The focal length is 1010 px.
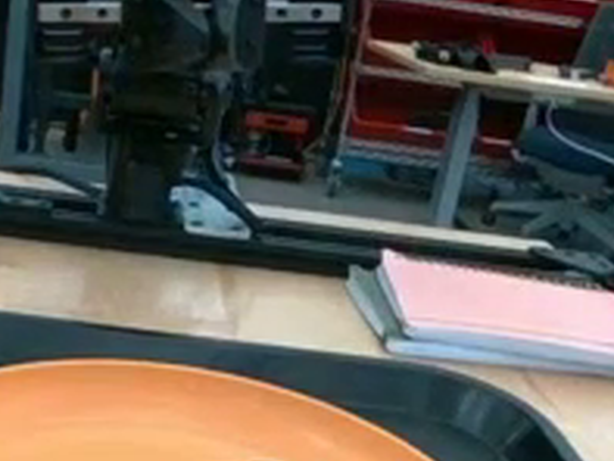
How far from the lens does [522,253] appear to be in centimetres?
87.1

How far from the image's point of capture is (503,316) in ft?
2.256

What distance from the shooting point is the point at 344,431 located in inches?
17.87

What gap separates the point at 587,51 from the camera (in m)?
4.084

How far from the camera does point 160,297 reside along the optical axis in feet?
2.162

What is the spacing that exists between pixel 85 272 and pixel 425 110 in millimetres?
3988

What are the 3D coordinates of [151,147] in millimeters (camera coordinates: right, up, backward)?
(-115, 59, -726)

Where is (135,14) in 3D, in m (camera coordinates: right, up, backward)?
(-0.095, 0.117, -0.553)

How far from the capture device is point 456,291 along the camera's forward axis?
0.720 metres

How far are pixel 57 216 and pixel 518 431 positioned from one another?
372 millimetres

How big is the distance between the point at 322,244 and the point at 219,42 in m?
0.277

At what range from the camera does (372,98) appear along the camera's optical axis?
4.525m

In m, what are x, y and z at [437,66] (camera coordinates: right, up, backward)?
(0.426, 0.553, -3.659)

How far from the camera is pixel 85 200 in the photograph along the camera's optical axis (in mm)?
789

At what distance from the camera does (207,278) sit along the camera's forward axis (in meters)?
0.718
